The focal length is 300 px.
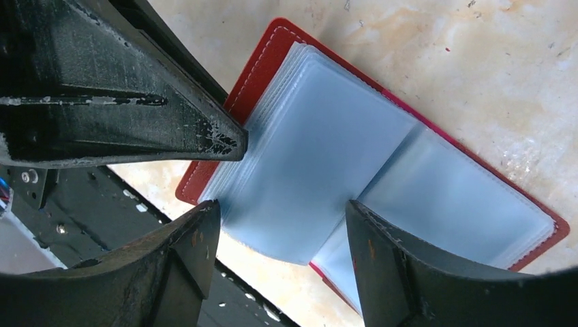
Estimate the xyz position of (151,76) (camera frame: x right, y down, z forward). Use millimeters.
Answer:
(-47, -30, 99)

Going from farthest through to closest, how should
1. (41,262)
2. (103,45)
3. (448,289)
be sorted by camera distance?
(41,262) > (103,45) > (448,289)

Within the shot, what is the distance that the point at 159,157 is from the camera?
0.371ft

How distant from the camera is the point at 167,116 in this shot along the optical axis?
0.107 meters

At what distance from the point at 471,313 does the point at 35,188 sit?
339mm

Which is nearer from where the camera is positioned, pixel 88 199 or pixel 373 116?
pixel 373 116

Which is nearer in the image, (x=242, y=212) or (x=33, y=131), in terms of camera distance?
(x=33, y=131)

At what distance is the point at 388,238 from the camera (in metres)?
0.094

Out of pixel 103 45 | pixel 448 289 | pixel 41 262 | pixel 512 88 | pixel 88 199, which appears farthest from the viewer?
pixel 41 262

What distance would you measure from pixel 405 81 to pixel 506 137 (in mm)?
50

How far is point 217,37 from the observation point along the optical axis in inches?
6.95

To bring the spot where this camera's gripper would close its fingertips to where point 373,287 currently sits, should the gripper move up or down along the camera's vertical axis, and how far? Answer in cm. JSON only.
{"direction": "down", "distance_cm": 2.3}

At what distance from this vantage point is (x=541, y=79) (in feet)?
0.396

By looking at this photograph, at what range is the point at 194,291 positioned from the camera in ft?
0.352

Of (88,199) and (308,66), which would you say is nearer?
(308,66)

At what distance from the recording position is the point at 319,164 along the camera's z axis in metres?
0.133

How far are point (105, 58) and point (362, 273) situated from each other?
4.74 inches

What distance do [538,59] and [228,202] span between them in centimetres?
14.6

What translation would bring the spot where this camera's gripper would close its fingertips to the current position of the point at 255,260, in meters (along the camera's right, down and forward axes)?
(-0.019, 0.043, 0.048)

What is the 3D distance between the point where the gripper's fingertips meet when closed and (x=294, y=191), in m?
0.016

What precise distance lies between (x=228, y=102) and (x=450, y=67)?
0.101m

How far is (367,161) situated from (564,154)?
0.080m

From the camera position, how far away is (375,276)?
0.100 metres

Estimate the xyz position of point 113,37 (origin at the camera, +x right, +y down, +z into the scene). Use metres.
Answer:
(-0.055, -0.040, 0.092)

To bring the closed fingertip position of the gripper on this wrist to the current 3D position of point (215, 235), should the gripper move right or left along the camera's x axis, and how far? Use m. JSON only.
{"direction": "left", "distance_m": 0.030}

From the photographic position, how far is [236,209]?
0.140m

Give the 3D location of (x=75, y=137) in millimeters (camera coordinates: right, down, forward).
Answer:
(-79, -10, 108)
